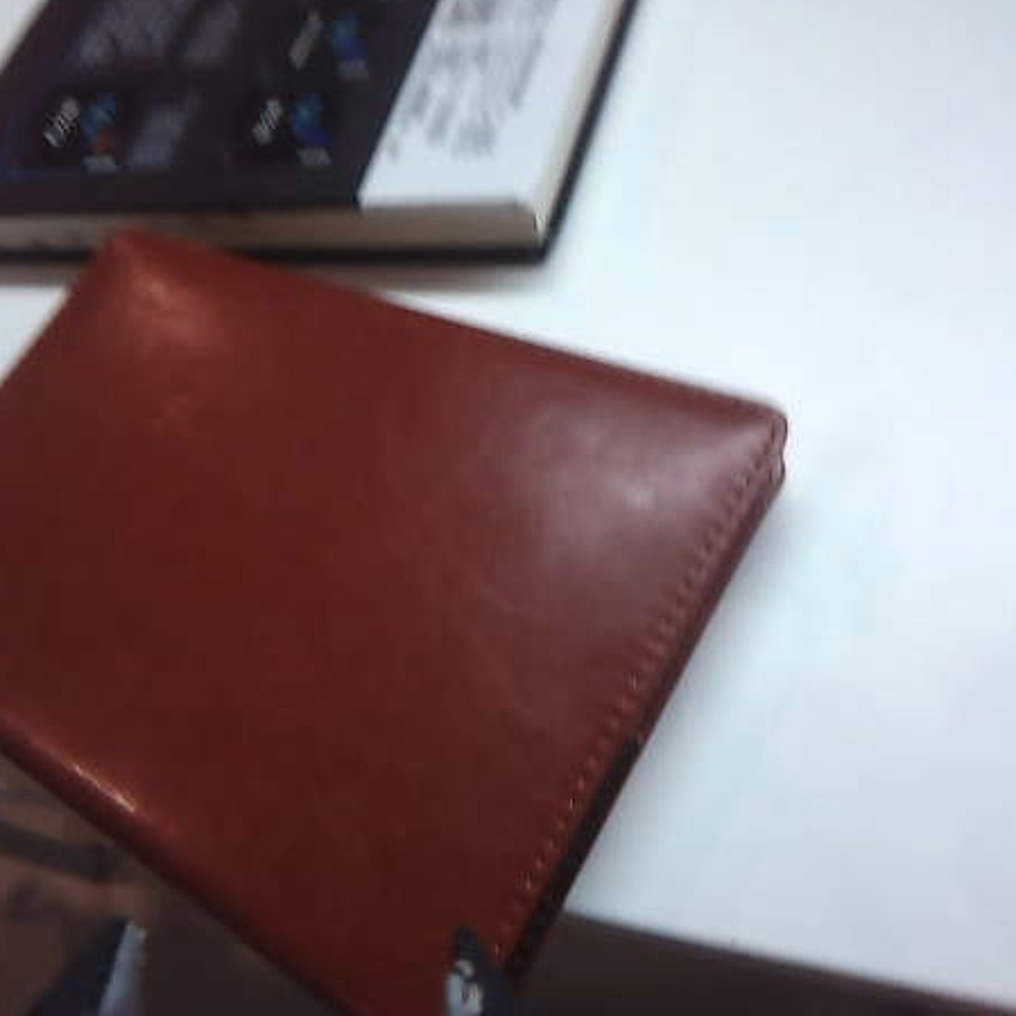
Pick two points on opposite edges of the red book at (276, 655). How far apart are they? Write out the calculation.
Physical span ≈ 14.5 cm
Endpoints: (129, 849), (518, 340)
Apparent span = √((518 - 129)² + (849 - 340)²) = 641 px
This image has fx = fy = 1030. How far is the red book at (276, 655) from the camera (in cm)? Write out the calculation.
Depth = focal length × physical span / apparent span = 1030 × 14.5 / 641 = 23.3 cm
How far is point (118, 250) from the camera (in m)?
0.321
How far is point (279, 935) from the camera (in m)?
0.200
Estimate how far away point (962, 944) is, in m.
0.175
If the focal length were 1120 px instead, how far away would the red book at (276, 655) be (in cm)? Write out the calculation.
Depth = focal length × physical span / apparent span = 1120 × 14.5 / 641 = 25.3 cm
